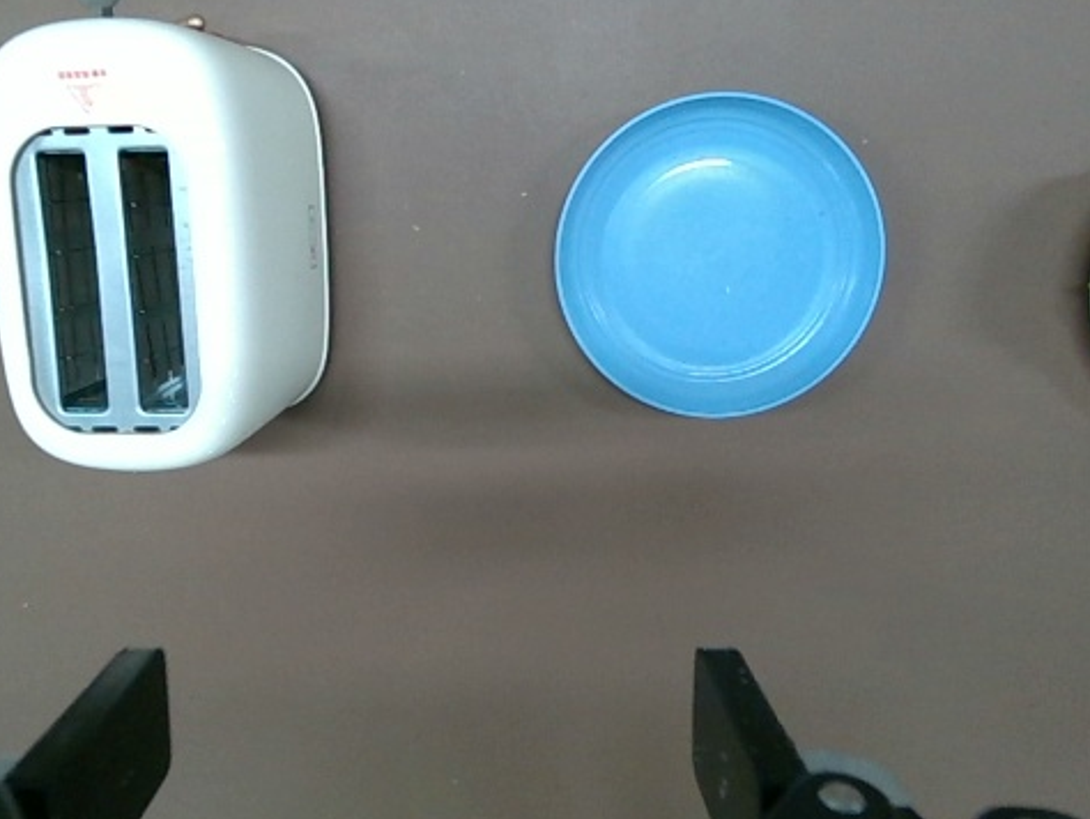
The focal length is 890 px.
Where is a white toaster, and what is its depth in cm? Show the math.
Position in the image: (152, 159)
Edge pixels: (150, 21), (150, 468)
Span in pixels = 468 - 21 = 447 px
Physical span ≈ 21.7 cm
Depth = focal length × physical span / span in pixels = 890 × 21.7 / 447 = 43.2 cm
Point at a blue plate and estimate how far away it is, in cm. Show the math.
Position in the image: (720, 249)
Edge pixels: (557, 255), (884, 255)
Span in pixels = 884 - 557 = 327 px
Physical span ≈ 19.8 cm
Depth = focal length × physical span / span in pixels = 890 × 19.8 / 327 = 53.9 cm
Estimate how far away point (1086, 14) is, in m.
0.525
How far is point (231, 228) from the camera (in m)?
0.430
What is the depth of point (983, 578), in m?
0.587
